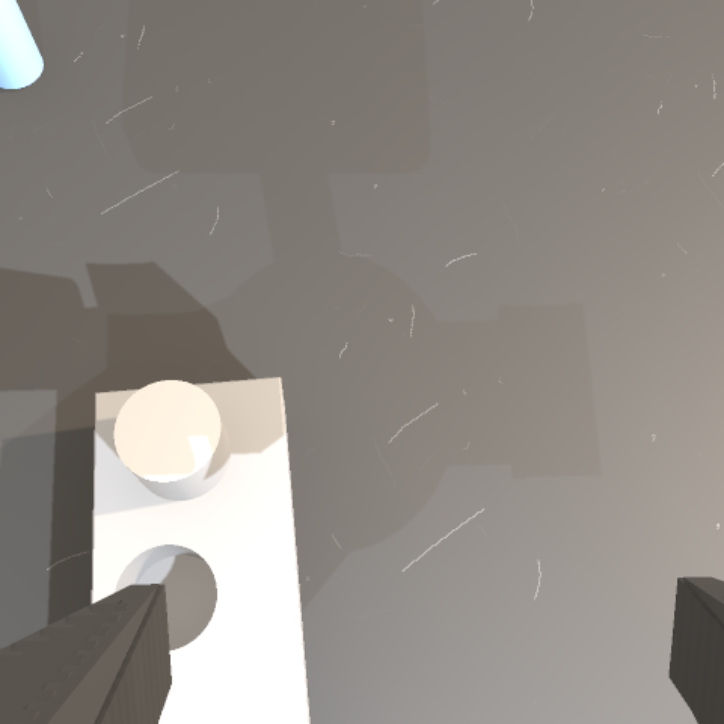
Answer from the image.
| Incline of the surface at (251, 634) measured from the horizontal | 0 deg |
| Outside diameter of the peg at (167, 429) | 1 inch |
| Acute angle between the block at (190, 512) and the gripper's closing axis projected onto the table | 85 deg |
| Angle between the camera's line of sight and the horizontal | 68 deg |
